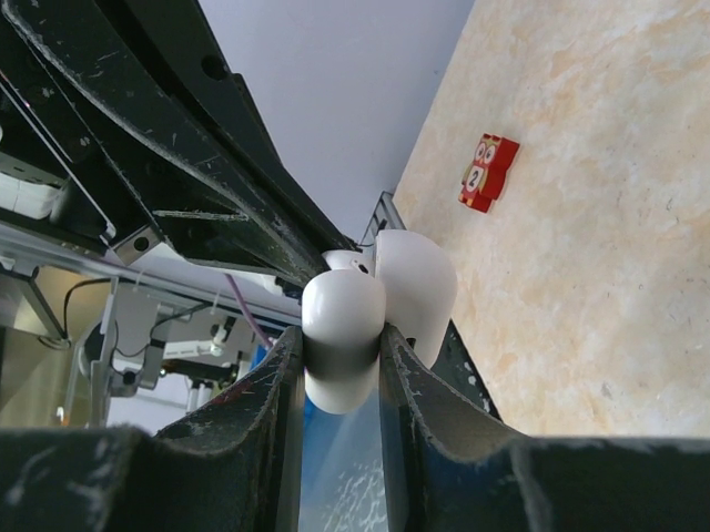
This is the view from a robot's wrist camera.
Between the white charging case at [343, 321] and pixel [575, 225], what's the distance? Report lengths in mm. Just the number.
257
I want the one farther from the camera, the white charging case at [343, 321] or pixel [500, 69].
pixel [500, 69]
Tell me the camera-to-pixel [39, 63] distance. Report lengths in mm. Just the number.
146
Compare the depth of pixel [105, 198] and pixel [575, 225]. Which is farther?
pixel [575, 225]
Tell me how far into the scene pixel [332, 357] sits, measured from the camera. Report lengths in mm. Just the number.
132
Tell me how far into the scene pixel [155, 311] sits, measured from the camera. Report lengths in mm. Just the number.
883
